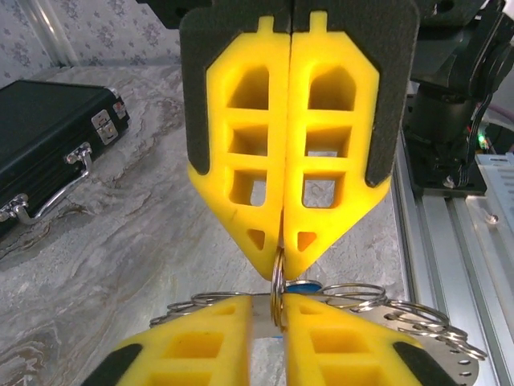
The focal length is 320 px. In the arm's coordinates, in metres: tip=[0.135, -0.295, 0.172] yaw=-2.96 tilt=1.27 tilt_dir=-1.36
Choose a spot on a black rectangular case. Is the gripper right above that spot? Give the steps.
Black rectangular case: at (58, 126)
Where the gripper would land: below the picture
Error right in the picture ≈ -0.251 m
Error up in the picture ≈ 0.274 m
Picture right, in the arm's axes = (cos(yaw), sin(yaw)) = (cos(-2.96), sin(-2.96)) = (-0.984, -0.181)
Picture up, in the arm's axes = (-sin(yaw), cos(yaw)) = (0.181, -0.984)
Move = error right × picture right + error up × picture up = -0.251 × (-0.984, -0.181) + 0.274 × (0.181, -0.984) = (0.297, -0.224) m
Target = tip + move = (0.135, -0.295) + (0.297, -0.224) = (0.432, -0.519) m
Length of the move = √(0.297² + (-0.224)²) = 0.372 m
Lined up (within 0.02 m)? 0.372 ≥ 0.02, so no
